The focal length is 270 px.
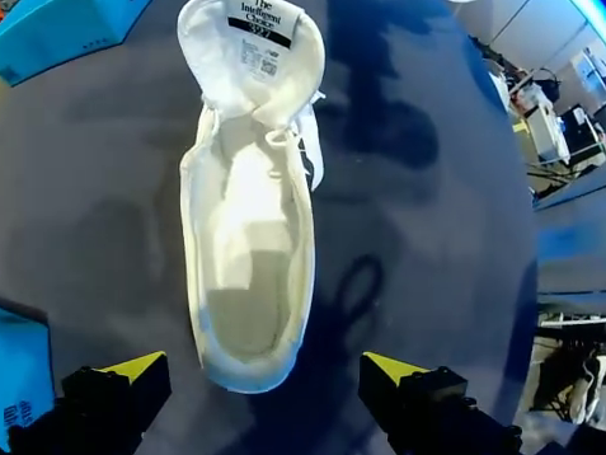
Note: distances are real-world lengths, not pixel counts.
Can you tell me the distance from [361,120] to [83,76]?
0.395 m

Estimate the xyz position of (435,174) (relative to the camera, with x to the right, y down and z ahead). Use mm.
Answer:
(154, -63, 282)

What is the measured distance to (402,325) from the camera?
0.239 metres

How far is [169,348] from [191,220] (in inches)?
5.66

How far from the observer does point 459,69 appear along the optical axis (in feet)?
1.140

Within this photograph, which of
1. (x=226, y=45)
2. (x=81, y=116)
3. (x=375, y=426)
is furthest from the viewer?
(x=81, y=116)

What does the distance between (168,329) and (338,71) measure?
0.344 meters

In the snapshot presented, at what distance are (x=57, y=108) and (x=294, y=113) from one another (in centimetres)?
36.8

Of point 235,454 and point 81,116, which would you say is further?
point 81,116

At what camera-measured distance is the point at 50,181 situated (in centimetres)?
21.3

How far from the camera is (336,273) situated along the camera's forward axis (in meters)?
0.240

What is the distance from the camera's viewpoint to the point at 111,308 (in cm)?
20.0

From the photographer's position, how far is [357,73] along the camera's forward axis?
30.0cm

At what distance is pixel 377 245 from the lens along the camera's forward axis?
0.825 ft

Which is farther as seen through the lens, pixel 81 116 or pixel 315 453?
pixel 81 116

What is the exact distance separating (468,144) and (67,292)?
51.4 centimetres

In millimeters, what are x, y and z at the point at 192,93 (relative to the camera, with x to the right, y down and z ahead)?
(-119, -157, 261)

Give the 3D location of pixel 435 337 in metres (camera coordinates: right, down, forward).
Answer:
(0.143, 0.110, 0.242)

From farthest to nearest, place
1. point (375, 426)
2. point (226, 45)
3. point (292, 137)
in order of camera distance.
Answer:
1. point (375, 426)
2. point (292, 137)
3. point (226, 45)

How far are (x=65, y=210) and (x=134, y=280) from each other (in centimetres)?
12.7

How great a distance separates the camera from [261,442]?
7.63 inches

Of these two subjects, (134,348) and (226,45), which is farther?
(134,348)

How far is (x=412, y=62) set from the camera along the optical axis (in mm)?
325
